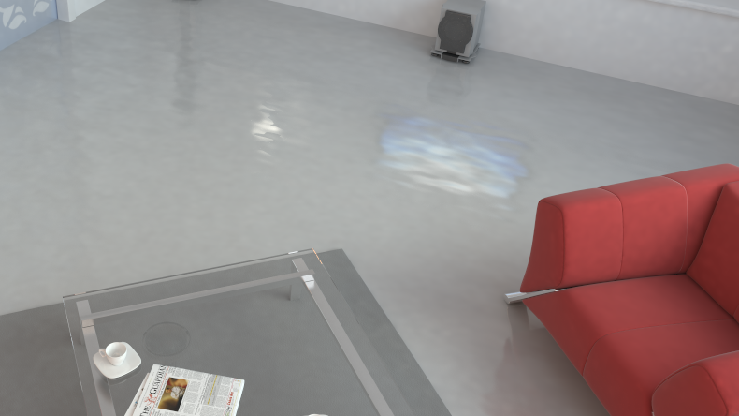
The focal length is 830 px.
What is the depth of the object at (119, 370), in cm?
305.5
